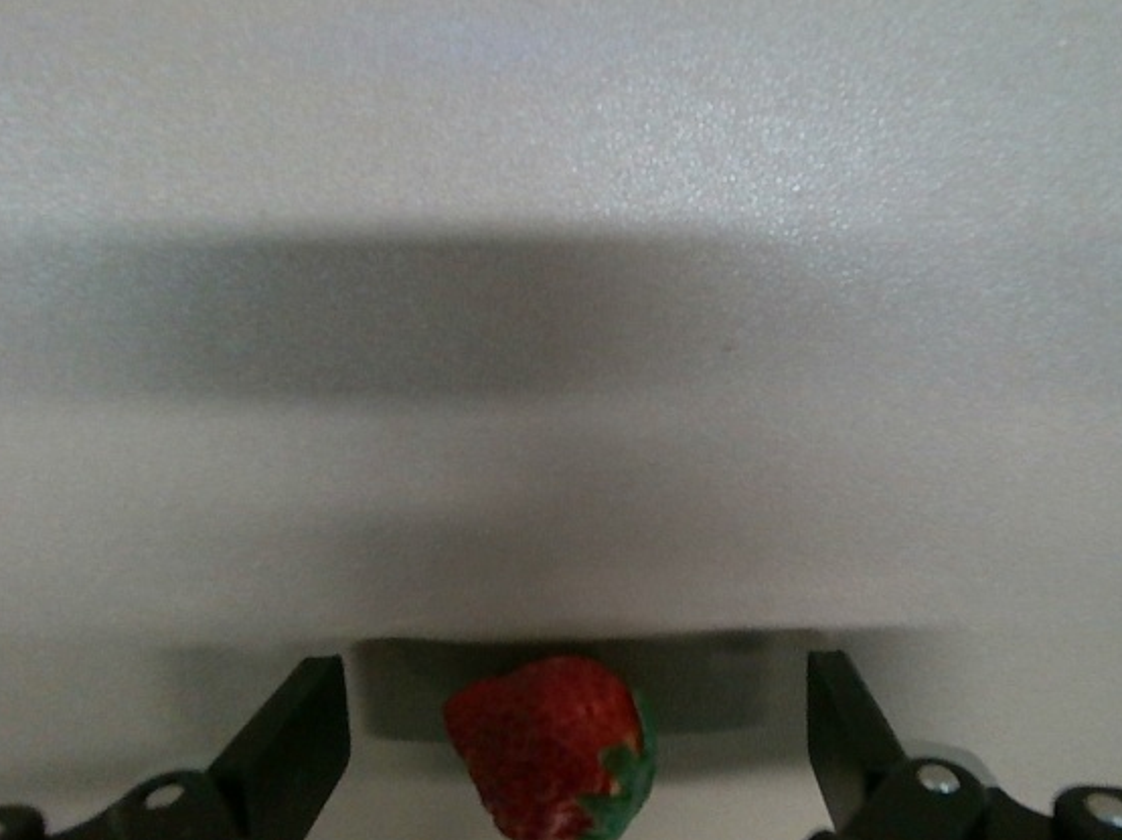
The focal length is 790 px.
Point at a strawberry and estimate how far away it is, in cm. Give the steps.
Location: (551, 737)
Opposite edges: (480, 794), (643, 712)
Apparent size = √((643 − 480)² + (794 − 712)²) = 182 px
True size ≈ 3.1 cm
Distance from the camera = focal length × true size / apparent size = 790 × 3.1 / 182 = 13.5 cm
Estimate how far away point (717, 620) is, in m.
0.150
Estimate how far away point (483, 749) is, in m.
0.135
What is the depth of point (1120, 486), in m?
0.147
